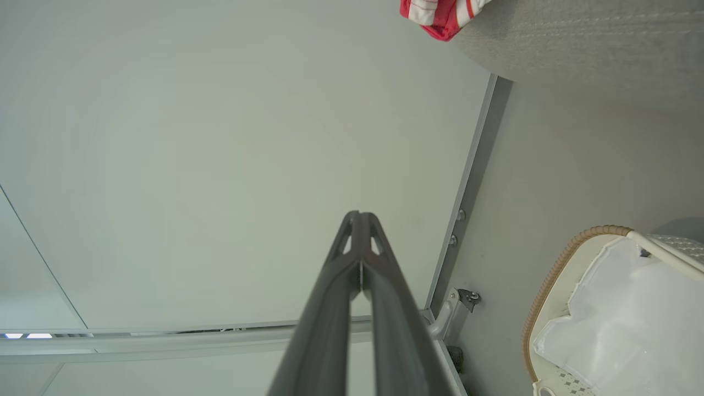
Tell me the distance from the camera to pixel column 533, row 45. Tell me briefly.
Answer:
215 mm.
Looking from the camera, how much further away is pixel column 387, row 27 than pixel column 573, row 358? Tell me briefly.
Answer:
Looks like 151 mm.
Give me the depth of pixel column 169, row 232. Tell me briefly.
Answer:
Approximately 711 mm.
What's the depth of pixel column 334, row 59 in this frame? Tell me briefly.
Answer:
Somewhere near 578 mm.
Does pixel column 86, row 212 appear closer to the camera than pixel column 627, row 326 in this picture? Answer yes or no.
Answer:
no
